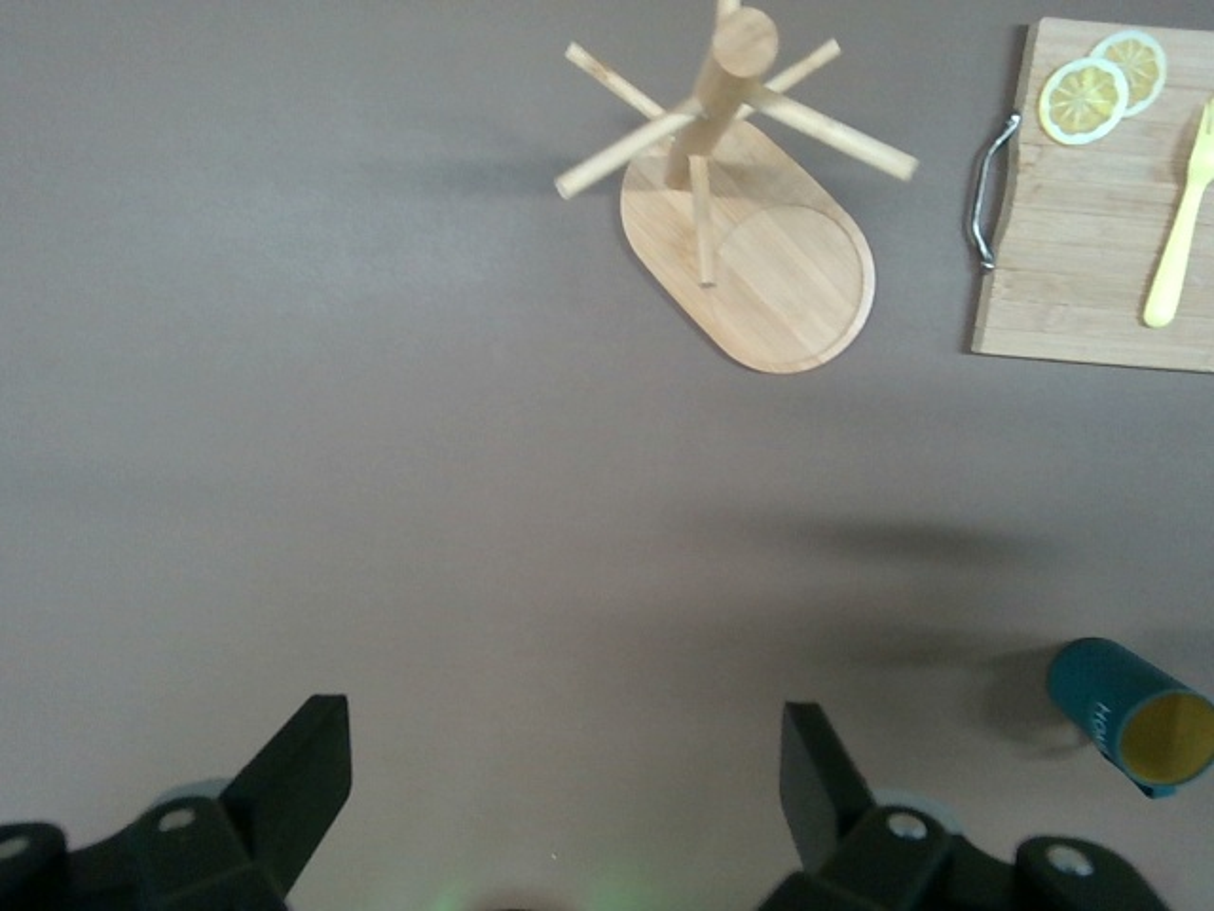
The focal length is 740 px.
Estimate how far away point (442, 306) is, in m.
0.577
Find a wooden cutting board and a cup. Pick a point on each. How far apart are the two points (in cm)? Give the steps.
Wooden cutting board: pixel (1085, 217), depth ≈ 54.8 cm
Cup: pixel (1144, 720), depth ≈ 60.5 cm
Difference across the image ≈ 40.7 cm
Depth difference = 60.5 − 54.8 = 5.7 cm
Total distance = √(difference across the image² + depth difference²) = √(40.7² + 5.7²) = 41.1 cm
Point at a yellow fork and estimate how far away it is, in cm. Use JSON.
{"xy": [1173, 264], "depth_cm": 55.0}
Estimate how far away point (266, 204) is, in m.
0.561
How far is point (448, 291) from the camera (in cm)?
57.5
